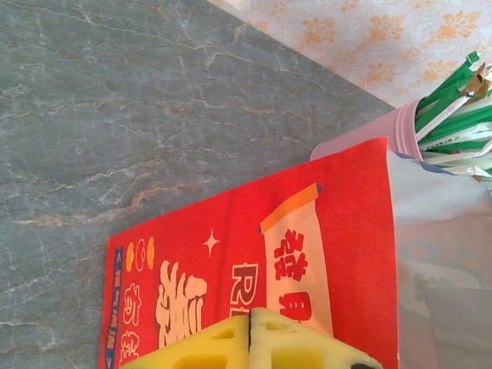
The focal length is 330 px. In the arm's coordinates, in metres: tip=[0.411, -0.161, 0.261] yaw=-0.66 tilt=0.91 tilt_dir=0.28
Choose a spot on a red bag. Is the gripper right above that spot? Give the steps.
Red bag: pixel (295, 242)
Where the gripper would land: (87, 300)
Offset right in the picture ≈ 0.014 m
Offset up in the picture ≈ 0.025 m
Picture right, in the arm's axes = (cos(yaw), sin(yaw)) = (cos(-0.66), sin(-0.66)) = (0.790, -0.613)
Picture up, in the arm's axes = (-sin(yaw), cos(yaw)) = (0.613, 0.790)
Move = offset right × picture right + offset up × picture up = 0.014 × (0.790, -0.613) + 0.025 × (0.613, 0.790) = (0.026, 0.011) m
Goal = tip + move = (0.411, -0.161) + (0.026, 0.011) = (0.437, -0.150) m
Length of the move = √(0.026² + 0.011²) = 0.028 m
Lined up (within 0.02 m)? 0.028 ≥ 0.02, so no
